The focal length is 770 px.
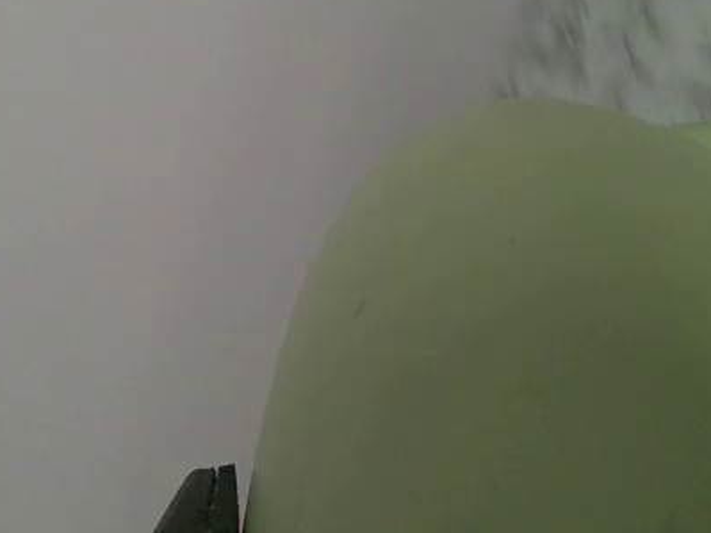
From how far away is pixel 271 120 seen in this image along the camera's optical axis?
0.439 m

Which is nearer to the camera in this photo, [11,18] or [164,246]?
[11,18]

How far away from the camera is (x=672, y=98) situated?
0.426 meters

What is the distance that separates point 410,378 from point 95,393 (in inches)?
15.72

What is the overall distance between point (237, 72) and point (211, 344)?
0.167 m

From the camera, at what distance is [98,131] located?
38.1 centimetres

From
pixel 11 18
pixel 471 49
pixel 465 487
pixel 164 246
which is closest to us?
pixel 465 487

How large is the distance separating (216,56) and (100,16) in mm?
67

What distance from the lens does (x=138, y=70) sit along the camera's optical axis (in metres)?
0.382

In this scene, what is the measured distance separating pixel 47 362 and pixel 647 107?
1.172 feet

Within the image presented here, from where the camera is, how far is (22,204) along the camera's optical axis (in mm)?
372

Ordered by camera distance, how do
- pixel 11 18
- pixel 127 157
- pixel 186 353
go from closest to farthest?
pixel 11 18, pixel 127 157, pixel 186 353

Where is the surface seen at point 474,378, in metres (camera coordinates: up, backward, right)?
(-0.010, -0.072, 0.010)

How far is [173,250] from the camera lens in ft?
1.419

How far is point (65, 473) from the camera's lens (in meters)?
0.444

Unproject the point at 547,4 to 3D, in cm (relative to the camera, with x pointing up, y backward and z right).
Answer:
(16.6, -50.0, 12.0)

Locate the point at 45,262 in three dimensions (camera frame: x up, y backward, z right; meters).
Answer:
(0.002, -0.390, -0.164)

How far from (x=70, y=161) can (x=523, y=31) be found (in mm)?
304

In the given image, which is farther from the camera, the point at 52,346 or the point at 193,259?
the point at 193,259

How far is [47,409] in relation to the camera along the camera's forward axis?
0.423 metres

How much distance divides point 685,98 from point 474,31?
0.459 ft

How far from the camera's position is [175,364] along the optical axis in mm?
462

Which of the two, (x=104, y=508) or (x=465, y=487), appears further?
(x=104, y=508)
